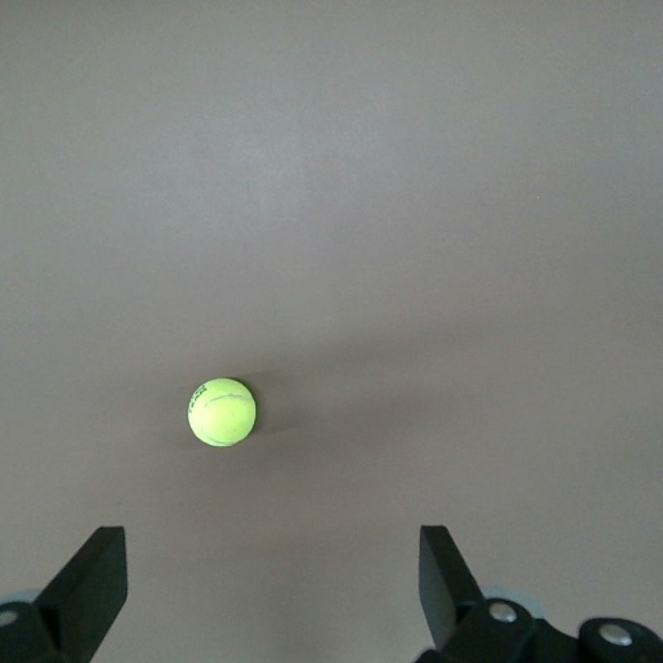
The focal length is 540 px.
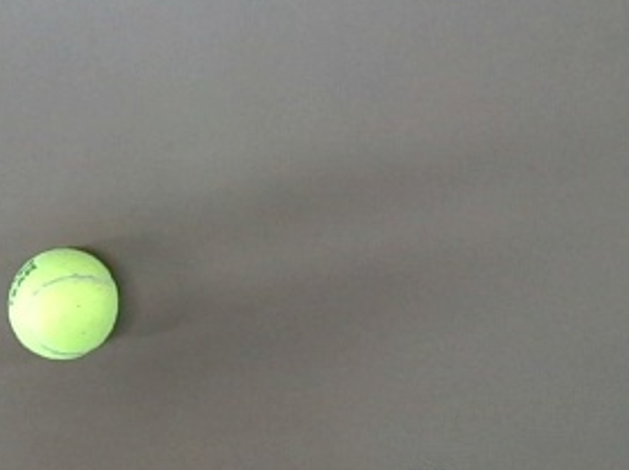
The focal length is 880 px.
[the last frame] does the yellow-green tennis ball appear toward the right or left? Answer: left
